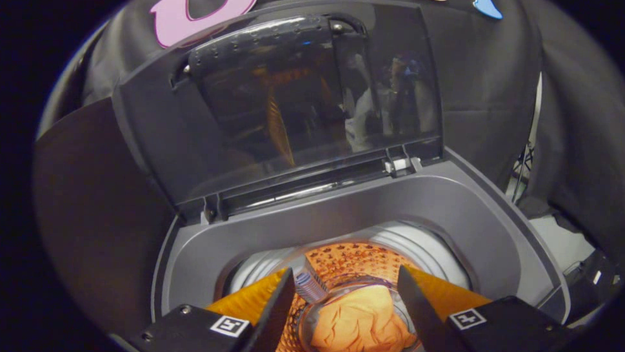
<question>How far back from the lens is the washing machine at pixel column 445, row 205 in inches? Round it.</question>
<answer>About 8 in</answer>
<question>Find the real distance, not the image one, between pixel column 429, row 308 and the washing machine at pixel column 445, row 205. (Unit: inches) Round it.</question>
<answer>About 6 in</answer>
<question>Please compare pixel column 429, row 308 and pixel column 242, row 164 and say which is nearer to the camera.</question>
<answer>Pixel column 429, row 308</answer>
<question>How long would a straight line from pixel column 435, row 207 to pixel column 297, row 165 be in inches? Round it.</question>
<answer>About 6 in</answer>
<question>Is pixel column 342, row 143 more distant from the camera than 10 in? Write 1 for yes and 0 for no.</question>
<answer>0</answer>
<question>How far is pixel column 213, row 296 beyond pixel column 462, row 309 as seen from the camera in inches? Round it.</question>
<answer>About 5 in</answer>
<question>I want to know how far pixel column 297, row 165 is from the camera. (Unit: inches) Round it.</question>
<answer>About 9 in</answer>
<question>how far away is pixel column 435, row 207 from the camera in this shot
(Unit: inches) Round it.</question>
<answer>About 8 in</answer>
